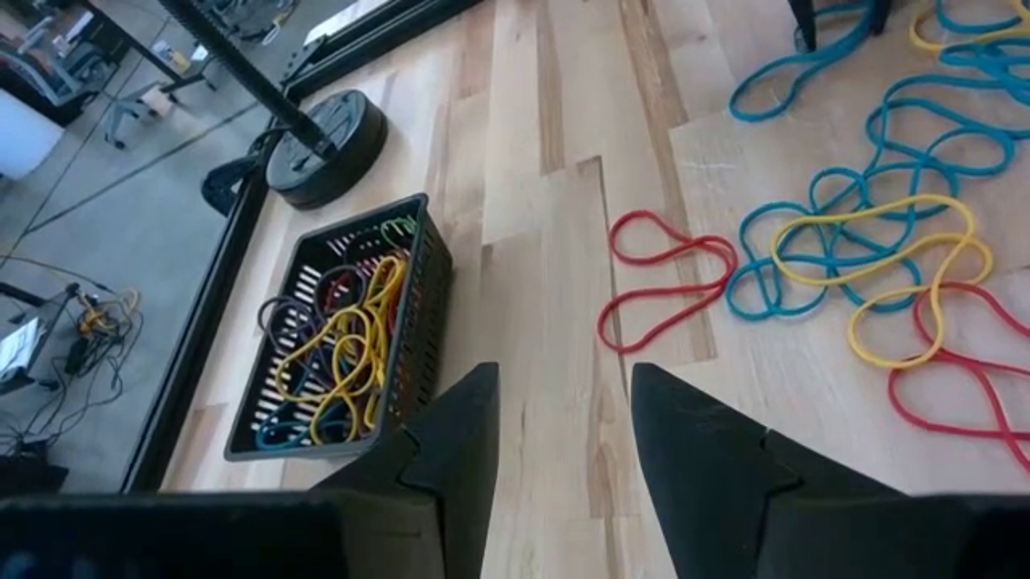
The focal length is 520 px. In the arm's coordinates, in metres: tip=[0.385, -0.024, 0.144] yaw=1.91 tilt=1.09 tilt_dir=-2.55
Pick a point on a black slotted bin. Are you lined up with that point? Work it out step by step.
Black slotted bin: pixel (341, 243)
Where the gripper would land if lowered straight down: (695, 539)
Gap right in the image ~ -0.183 m
Gap up in the image ~ 0.194 m
Image right, in the arm's axes = (cos(yaw), sin(yaw)) = (cos(1.91), sin(1.91)) = (-0.333, 0.943)
Image up, in the arm's axes = (-sin(yaw), cos(yaw)) = (-0.943, -0.333)
Move = gap right * image right + gap up * image up = -0.183 * (-0.333, 0.943) + 0.194 * (-0.943, -0.333) = (-0.122, -0.237) m
Goal = tip + move = (0.385, -0.024) + (-0.122, -0.237) = (0.263, -0.261) m
Distance to move = sqrt((-0.122)**2 + (-0.237)**2) = 0.267 m
Lined up (within 0.02 m)? 0.267 >= 0.02, so no
